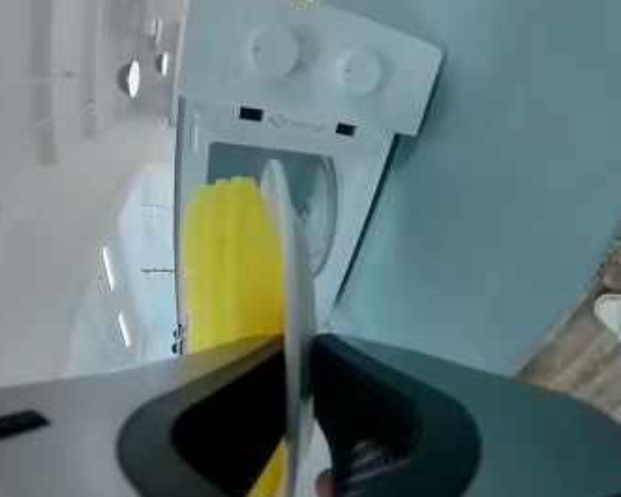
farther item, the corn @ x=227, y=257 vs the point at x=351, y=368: corn @ x=227, y=257
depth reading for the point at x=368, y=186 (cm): 34
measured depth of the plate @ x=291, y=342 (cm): 10
